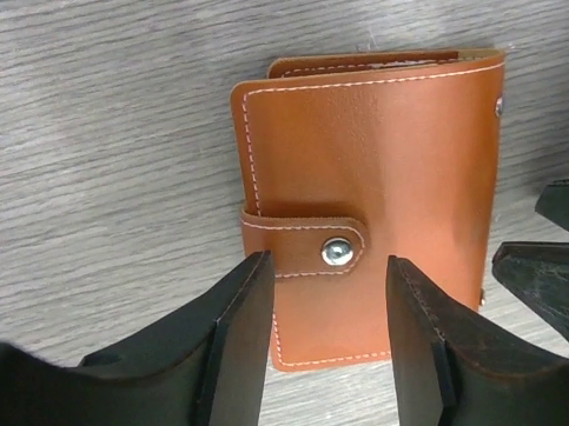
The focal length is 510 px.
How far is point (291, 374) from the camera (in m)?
0.202
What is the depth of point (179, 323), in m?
0.092
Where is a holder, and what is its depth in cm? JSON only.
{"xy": [374, 191], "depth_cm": 15.0}
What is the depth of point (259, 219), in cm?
14.9
